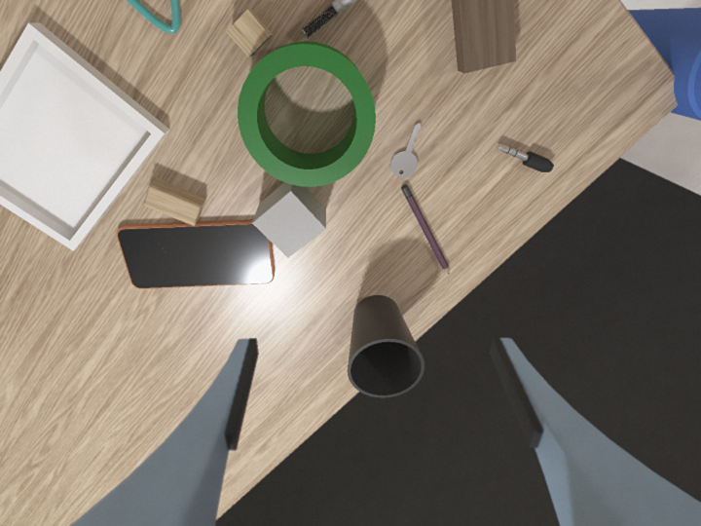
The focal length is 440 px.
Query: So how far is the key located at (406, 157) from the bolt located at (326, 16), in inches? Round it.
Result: 5
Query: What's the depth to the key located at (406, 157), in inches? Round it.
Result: 16
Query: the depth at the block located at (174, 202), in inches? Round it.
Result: 15
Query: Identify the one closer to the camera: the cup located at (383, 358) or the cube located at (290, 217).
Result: cube
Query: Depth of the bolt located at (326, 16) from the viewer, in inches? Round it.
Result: 13
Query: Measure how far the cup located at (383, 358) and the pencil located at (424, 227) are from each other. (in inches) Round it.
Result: 6
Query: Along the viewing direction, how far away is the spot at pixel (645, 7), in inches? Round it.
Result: 39
